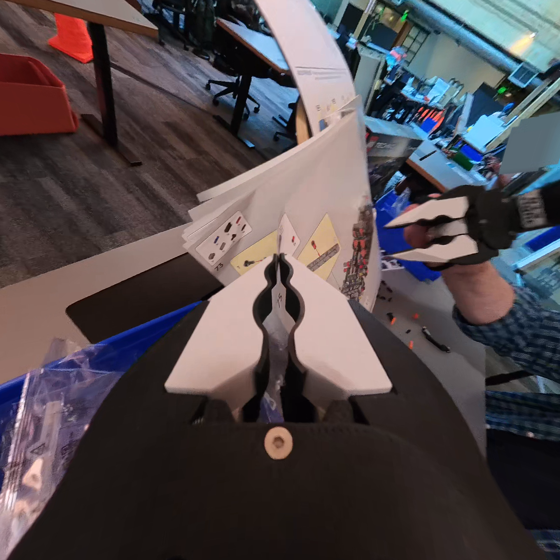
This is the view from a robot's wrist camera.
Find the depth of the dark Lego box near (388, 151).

Roughly 66.3 centimeters.

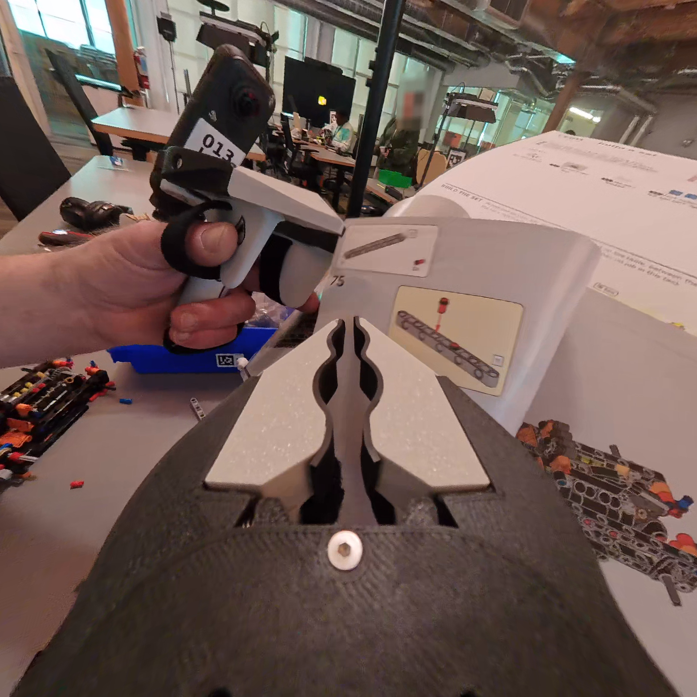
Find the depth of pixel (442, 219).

Roughly 14.6 centimeters.

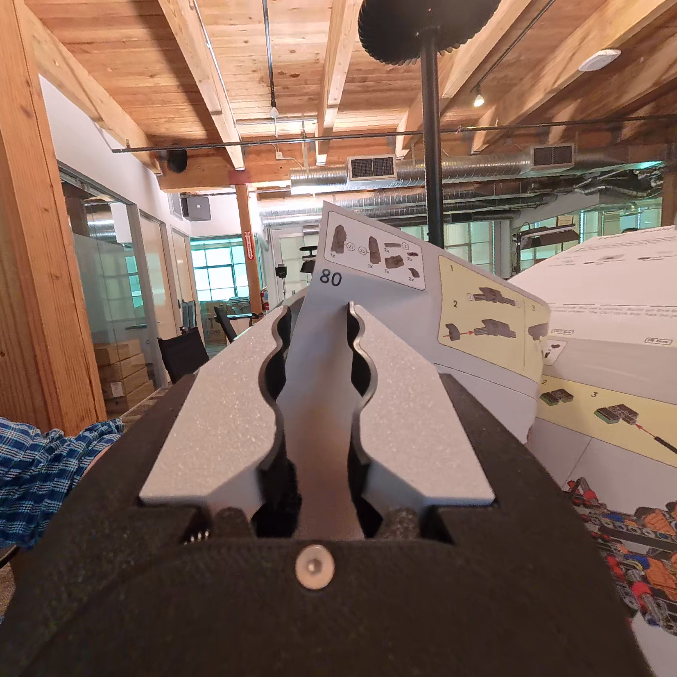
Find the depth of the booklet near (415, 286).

Roughly 16.8 centimeters.

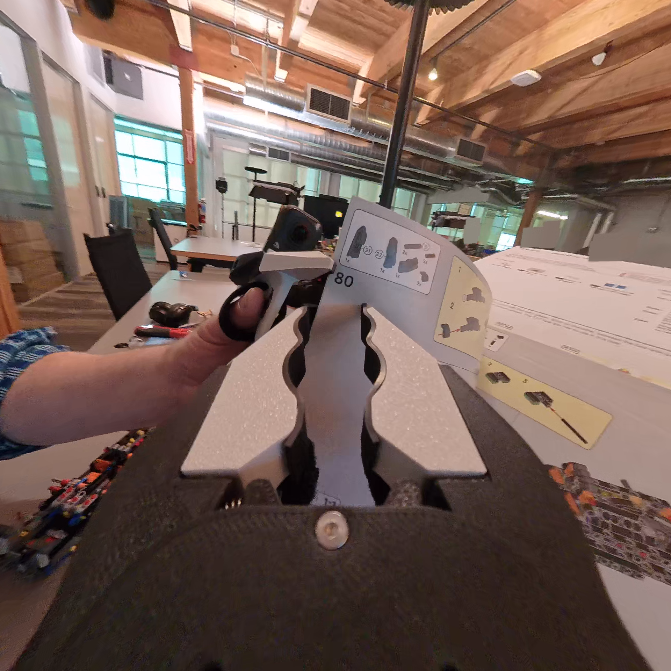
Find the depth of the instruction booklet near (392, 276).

Roughly 15.1 centimeters.

